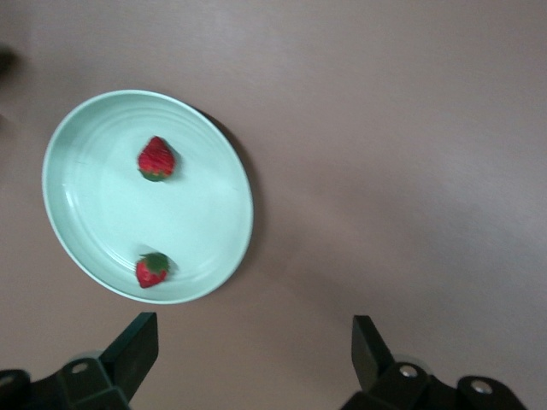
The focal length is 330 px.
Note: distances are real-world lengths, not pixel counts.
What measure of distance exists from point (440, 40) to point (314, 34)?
97mm

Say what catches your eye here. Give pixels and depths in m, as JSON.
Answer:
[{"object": "pale green plate", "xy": [197, 205], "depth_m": 0.314}]

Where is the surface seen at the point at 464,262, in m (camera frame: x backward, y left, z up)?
(-0.299, -0.171, -0.049)

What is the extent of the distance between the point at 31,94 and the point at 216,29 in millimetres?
190

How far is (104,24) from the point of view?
283mm

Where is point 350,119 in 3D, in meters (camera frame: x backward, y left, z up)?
(-0.278, -0.063, 0.075)

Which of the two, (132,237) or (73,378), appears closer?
(73,378)

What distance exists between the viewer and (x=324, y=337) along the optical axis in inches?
13.37

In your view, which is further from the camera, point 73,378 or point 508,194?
point 508,194

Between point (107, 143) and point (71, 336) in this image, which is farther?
point (71, 336)

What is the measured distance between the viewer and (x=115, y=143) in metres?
0.308

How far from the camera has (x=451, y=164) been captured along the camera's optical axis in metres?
0.277

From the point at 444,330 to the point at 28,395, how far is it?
0.331m

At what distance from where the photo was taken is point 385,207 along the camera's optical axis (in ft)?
0.966

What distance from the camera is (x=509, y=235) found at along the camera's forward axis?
0.287 meters

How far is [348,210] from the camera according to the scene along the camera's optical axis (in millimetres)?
300

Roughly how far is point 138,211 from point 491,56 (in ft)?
1.084

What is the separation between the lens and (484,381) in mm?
96
